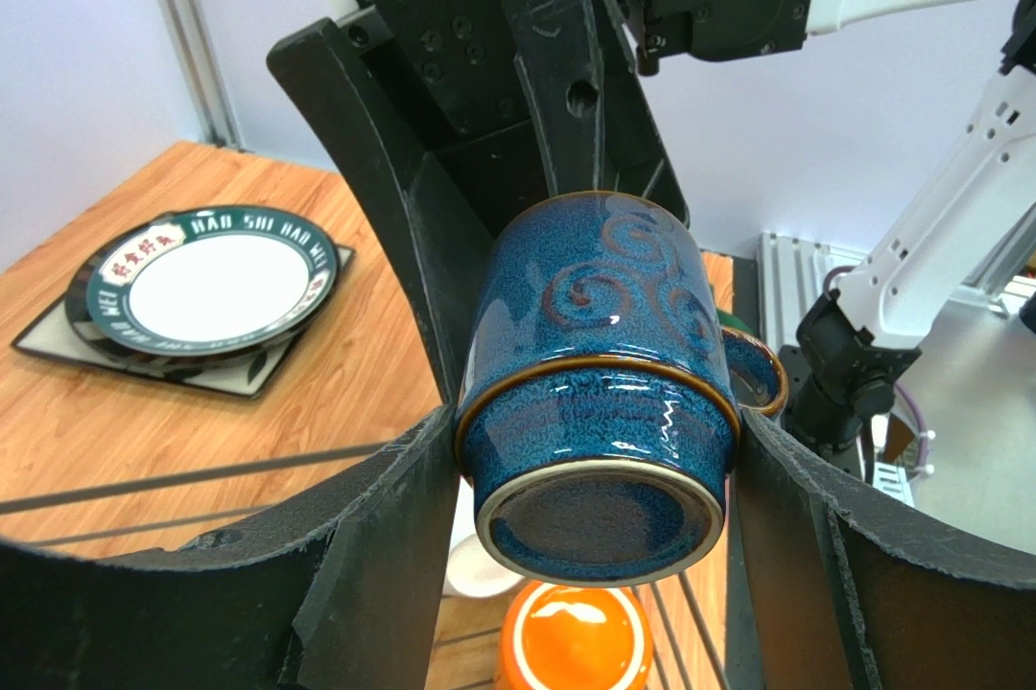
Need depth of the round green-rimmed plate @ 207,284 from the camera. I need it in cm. about 58.2 cm
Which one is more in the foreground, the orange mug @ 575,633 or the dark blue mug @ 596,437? the dark blue mug
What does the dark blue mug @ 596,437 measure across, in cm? about 5.8 cm
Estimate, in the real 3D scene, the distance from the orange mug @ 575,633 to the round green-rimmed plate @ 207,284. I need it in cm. about 48.5 cm
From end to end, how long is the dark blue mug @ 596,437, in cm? about 9.3 cm
